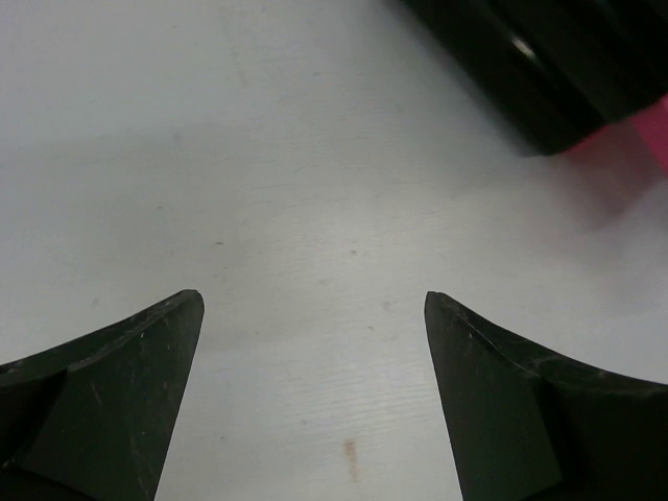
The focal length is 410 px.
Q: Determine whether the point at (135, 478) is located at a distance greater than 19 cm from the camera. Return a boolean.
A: False
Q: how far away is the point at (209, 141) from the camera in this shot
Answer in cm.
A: 28.9 cm
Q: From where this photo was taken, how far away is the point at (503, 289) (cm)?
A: 31.1 cm
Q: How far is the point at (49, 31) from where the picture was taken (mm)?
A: 280 mm
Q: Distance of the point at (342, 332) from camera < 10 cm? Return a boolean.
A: False
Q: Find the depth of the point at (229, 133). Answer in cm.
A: 29.2 cm
